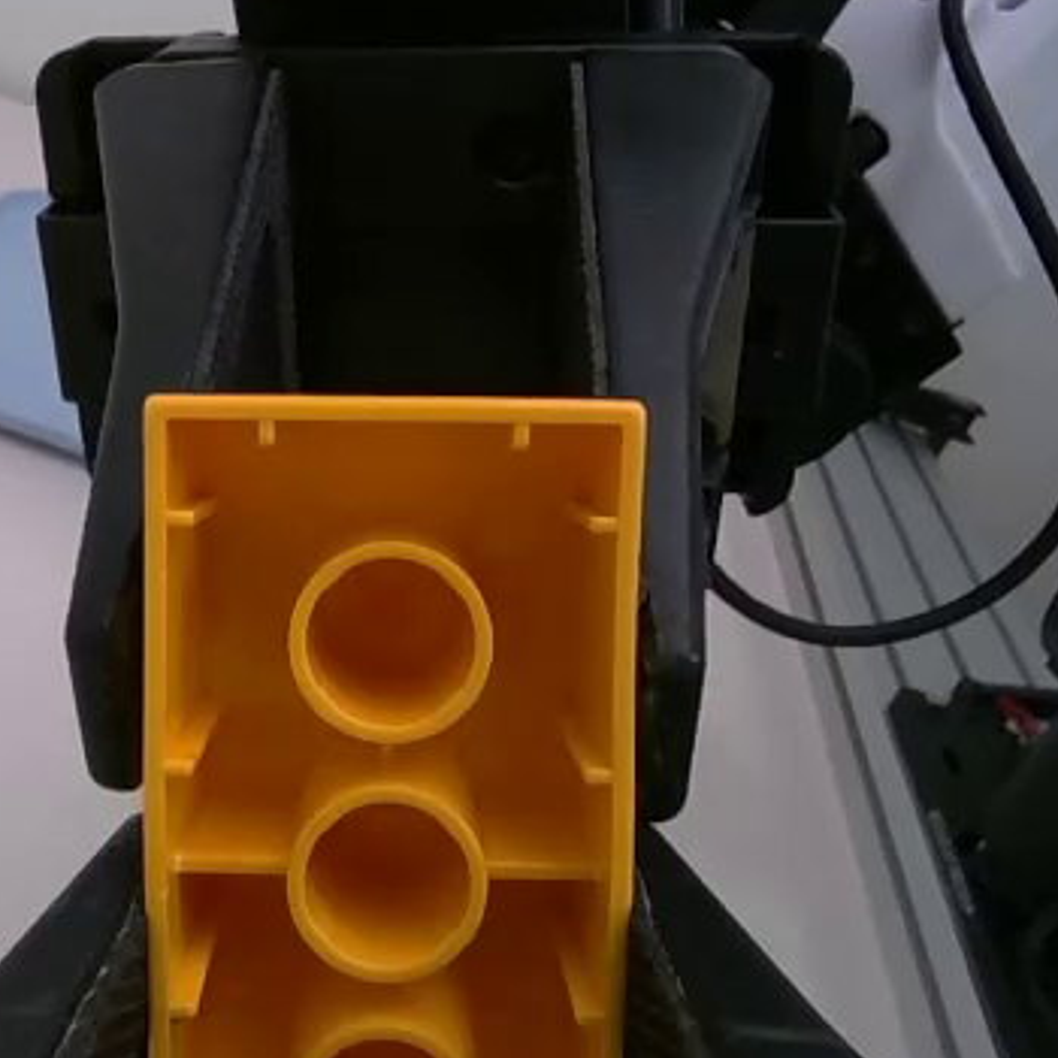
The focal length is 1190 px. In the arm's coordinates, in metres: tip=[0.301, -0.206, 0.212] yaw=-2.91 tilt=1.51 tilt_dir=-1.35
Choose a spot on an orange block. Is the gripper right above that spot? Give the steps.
Orange block: at (394, 581)
Where the gripper would land: (370, 883)
Offset right in the image ≈ -0.007 m, ignoring height (the point only appears right of the landing spot because of the viewpoint)
Offset up in the image ≈ -0.002 m
Image right, in the arm's axes = (cos(yaw), sin(yaw)) = (cos(-2.91), sin(-2.91)) = (-0.973, -0.230)
Image up, in the arm's axes = (-sin(yaw), cos(yaw)) = (0.230, -0.973)
Move = offset right * image right + offset up * image up = -0.007 * (-0.973, -0.230) + (-0.002) * (0.230, -0.973) = (0.006, 0.004) m
New position = tip + move = (0.301, -0.206) + (0.006, 0.004) = (0.307, -0.202) m
Length of the move = sqrt(0.006^2 + 0.004^2) = 0.007 m
Lined up (within 0.02 m)? 0.007 < 0.02, so yes
